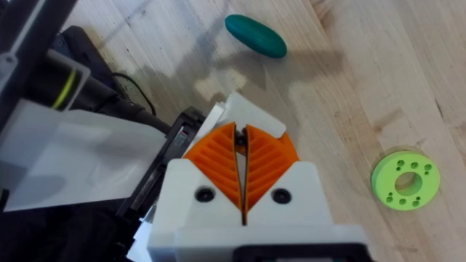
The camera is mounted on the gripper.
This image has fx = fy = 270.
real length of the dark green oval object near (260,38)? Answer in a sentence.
The longest measurement of the dark green oval object near (260,38) is around 88 millimetres.

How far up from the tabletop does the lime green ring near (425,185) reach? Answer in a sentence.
In this pose, the height of the lime green ring near (425,185) is 20 millimetres.

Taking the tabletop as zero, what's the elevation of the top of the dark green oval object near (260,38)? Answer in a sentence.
Measured up from the tabletop, the highest point of the dark green oval object near (260,38) is at 26 millimetres.

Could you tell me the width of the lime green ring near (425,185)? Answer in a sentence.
From the image, the width of the lime green ring near (425,185) is estimated at 87 millimetres.

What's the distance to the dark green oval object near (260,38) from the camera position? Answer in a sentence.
Measured from the camera, the dark green oval object near (260,38) is 340 millimetres away.

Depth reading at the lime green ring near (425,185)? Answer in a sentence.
The depth of the lime green ring near (425,185) is 380 millimetres.

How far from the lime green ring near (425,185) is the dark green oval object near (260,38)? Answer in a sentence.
A string stretched from the dark green oval object near (260,38) to the lime green ring near (425,185) would measure 313 millimetres.

